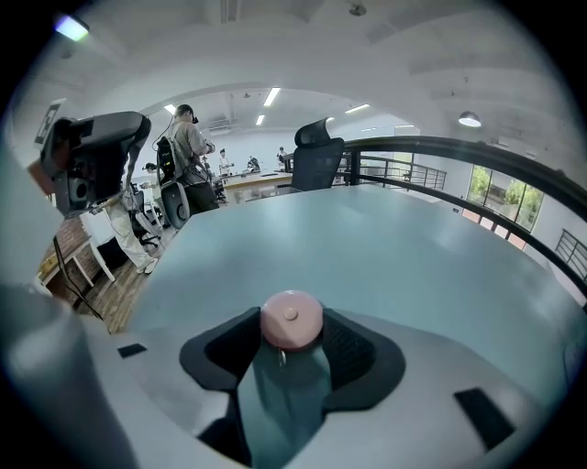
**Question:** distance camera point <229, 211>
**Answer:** Approximately 40.8 cm.

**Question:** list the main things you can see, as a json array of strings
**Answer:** ["round pink object", "black gripper fingers", "pale blue-green tabletop", "black office chair", "people", "black railing", "ceiling lights", "windows", "wooden floor"]

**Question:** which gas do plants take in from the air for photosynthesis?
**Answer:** carbon dioxide

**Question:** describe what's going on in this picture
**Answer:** a gripper with two black fingers is at a round pink object over a pale blue-green tabletop, seen through a fisheye lens. behind it is a bright, open office-like room with an office chair, a black railing and several people. trees show through the windows on the right.

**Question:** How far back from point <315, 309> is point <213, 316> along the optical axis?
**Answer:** Approximately 2.2 cm.

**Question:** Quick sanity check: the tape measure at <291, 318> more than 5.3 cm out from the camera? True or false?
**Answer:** True.

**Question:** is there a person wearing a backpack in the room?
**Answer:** yes, over on the left

